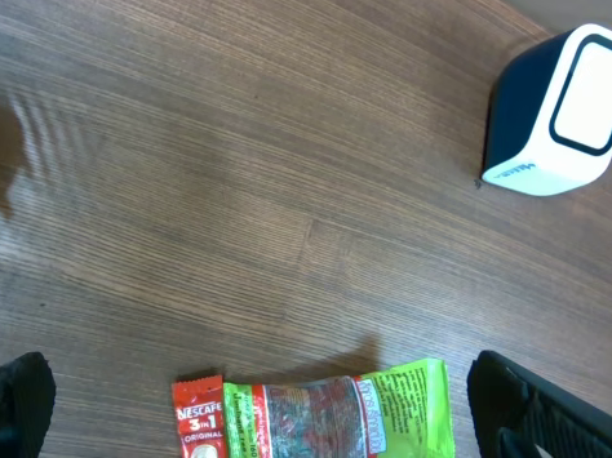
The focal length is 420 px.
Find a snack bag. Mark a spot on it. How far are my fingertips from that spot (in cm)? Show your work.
Where the fingertips would meet: at (260, 375), depth ≈ 9.5 cm
Snack bag: at (375, 414), depth ≈ 28.6 cm
Ahead = object depth - fingertip depth = 28.6 - 9.5 = 19.1 cm
Right of the fingertips ≈ 7.7 cm
Down from the fingertips ≈ 9.5 cm
Distance = sqrt(ahead^2 + right^2 + down^2) = sqrt(19.1^2 + 7.7^2 + 9.5^2) = 22.7 cm
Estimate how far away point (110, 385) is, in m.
0.275
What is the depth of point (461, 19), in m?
0.400
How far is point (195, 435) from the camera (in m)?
0.281
